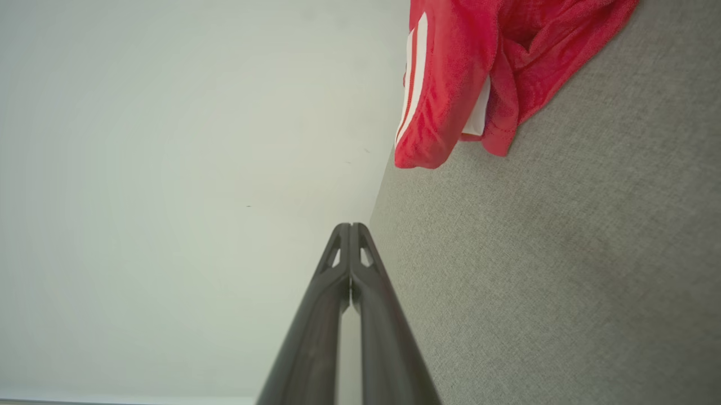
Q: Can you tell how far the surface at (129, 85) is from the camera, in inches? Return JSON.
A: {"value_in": 18.6}
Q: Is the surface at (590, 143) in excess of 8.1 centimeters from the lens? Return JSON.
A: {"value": true}
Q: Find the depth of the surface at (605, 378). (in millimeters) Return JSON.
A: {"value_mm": 113}
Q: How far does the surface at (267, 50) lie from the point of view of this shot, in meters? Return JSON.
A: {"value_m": 0.480}
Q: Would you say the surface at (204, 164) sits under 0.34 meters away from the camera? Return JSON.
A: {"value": false}
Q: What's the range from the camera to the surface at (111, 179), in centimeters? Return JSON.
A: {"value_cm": 54.7}
